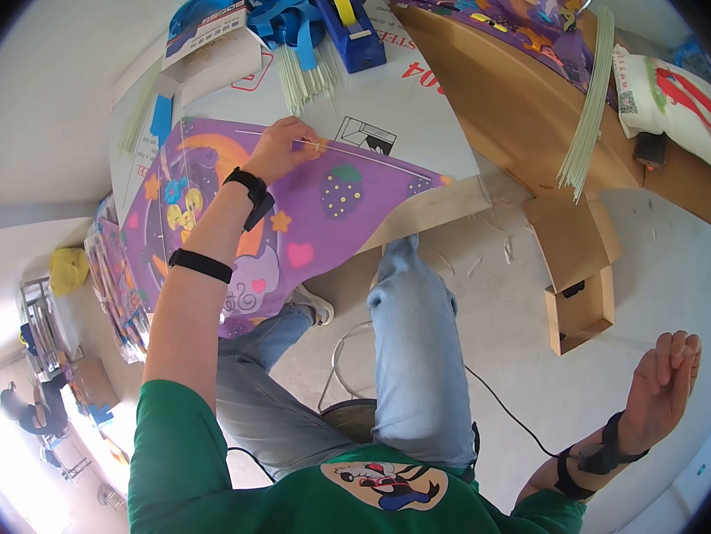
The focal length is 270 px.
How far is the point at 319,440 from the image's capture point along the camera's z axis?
0.461 m

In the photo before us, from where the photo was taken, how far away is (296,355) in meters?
0.960

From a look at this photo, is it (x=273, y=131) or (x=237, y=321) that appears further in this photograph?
(x=237, y=321)

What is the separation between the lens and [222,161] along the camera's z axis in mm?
440

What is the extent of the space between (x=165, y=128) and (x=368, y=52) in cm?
45.6

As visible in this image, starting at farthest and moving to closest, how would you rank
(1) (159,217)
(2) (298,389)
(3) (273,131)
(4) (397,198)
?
(2) (298,389)
(1) (159,217)
(4) (397,198)
(3) (273,131)

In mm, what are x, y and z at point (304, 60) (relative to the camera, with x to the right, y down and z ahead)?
(-88, -369, 379)

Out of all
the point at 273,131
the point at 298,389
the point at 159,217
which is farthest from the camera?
the point at 298,389

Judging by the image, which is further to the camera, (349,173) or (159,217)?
(159,217)

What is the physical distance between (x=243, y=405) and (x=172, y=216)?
41.5 centimetres

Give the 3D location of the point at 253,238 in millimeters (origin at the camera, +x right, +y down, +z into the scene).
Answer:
(-179, -51, 455)

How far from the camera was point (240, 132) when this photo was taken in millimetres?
428

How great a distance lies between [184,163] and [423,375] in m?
0.583

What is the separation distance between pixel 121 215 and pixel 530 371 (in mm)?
1437

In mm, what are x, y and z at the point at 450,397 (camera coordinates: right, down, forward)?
(144, 196, 362)

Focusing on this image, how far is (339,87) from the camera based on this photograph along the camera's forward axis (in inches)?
15.60

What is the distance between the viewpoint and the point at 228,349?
0.550m

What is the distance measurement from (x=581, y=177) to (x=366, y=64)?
401mm

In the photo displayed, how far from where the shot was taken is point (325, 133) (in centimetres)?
41.3

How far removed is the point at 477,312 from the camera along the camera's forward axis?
2.845 feet

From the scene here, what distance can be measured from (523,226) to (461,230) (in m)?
0.230

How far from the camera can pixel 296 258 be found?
451 mm

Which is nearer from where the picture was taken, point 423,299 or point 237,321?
point 423,299
